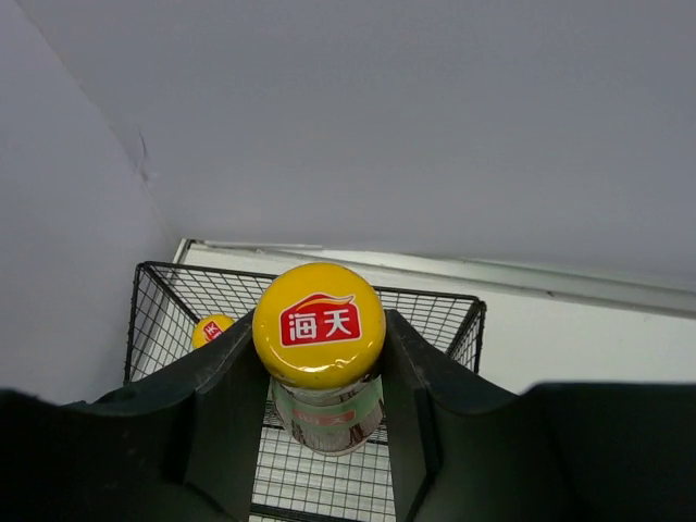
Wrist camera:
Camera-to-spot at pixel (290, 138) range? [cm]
43.7 cm
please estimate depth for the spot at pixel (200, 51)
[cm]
36.2 cm
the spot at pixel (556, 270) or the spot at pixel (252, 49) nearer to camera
The spot at pixel (252, 49)
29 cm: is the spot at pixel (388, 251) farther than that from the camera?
Yes
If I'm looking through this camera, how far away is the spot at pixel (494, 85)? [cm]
33.7 cm
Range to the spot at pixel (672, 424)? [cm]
3.2 cm
